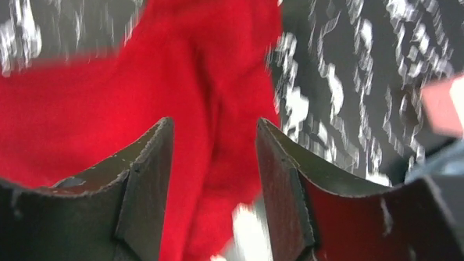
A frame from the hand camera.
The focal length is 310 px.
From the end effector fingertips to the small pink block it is 32.6 centimetres.
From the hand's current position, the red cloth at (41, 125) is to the left.
